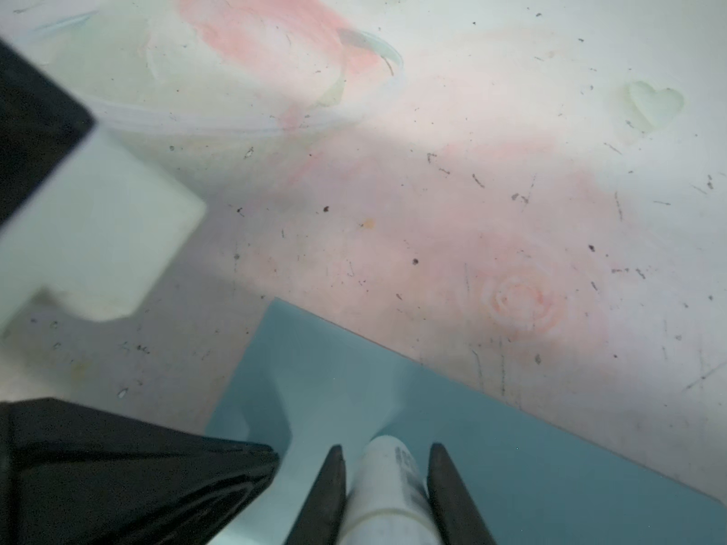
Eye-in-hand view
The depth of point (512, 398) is 0.137m.
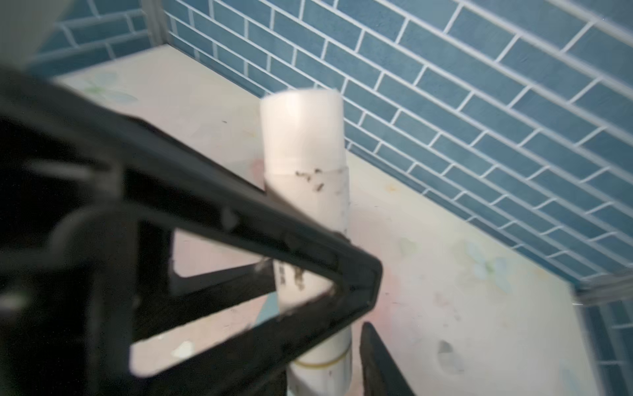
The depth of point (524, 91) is 0.359m.
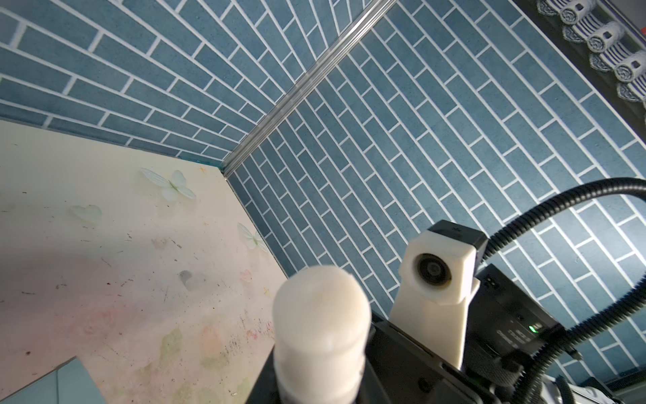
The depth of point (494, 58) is 0.545m.
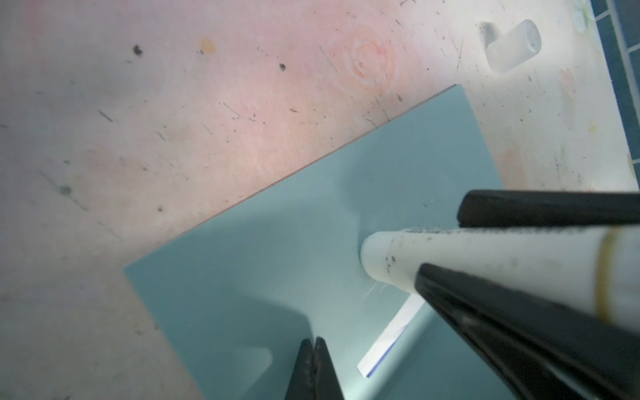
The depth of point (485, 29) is 0.188m.
